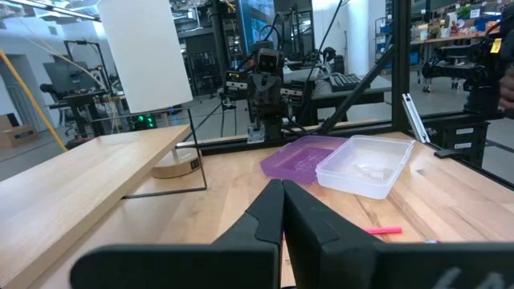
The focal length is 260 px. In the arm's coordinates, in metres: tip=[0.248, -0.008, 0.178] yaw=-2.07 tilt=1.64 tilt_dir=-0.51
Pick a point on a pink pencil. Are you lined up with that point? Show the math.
Pink pencil: at (388, 229)
Spot straight below the gripper: below the image
Gap right in the image ~ 0.141 m
Gap up in the image ~ 0.208 m
Image right, in the arm's axes = (cos(yaw), sin(yaw)) = (cos(-2.07), sin(-2.07)) = (-0.479, -0.878)
Image up, in the arm's axes = (-sin(yaw), cos(yaw)) = (0.878, -0.479)
Move = gap right * image right + gap up * image up = 0.141 * (-0.479, -0.878) + 0.208 * (0.878, -0.479) = (0.115, -0.223) m
Goal = tip + move = (0.248, -0.008) + (0.115, -0.223) = (0.363, -0.231) m
Length of the move = sqrt(0.115**2 + (-0.223)**2) = 0.251 m
Lined up (within 0.02 m)? 0.251 >= 0.02, so no
